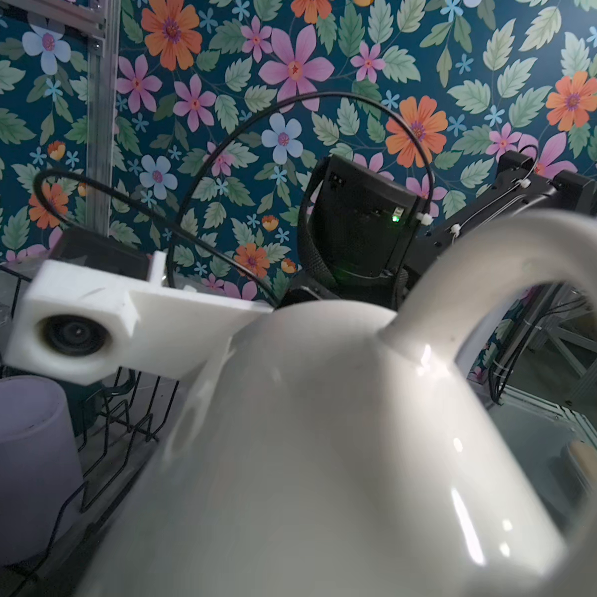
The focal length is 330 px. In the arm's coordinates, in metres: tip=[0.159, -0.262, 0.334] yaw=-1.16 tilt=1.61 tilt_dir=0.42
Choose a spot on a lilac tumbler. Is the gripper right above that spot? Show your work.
Lilac tumbler: pixel (11, 465)
Going straight down, the gripper lands at: (340, 495)
Error right in the image ≈ -0.190 m
Error up in the image ≈ 0.111 m
Image right, in the arm's axes = (cos(yaw), sin(yaw)) = (cos(-1.16), sin(-1.16)) = (0.399, -0.917)
Image up, in the arm's axes = (-sin(yaw), cos(yaw)) = (0.917, 0.399)
Move = error right × image right + error up × image up = -0.190 × (0.399, -0.917) + 0.111 × (0.917, 0.399) = (0.026, 0.219) m
Target = tip + move = (0.159, -0.262) + (0.026, 0.219) = (0.185, -0.043) m
Distance to move = √(0.026² + 0.219²) = 0.221 m
Lined up (within 0.02 m)? 0.221 ≥ 0.02, so no
